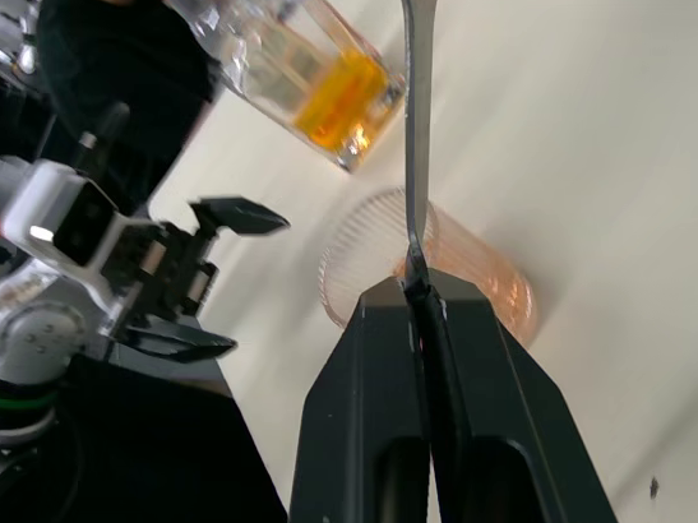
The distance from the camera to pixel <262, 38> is 14.1 inches.
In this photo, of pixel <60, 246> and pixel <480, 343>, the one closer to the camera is pixel <480, 343>.
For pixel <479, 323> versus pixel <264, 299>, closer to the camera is pixel <479, 323>.
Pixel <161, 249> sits 11.9 inches from the camera.
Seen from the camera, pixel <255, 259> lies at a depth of 18.3 inches.
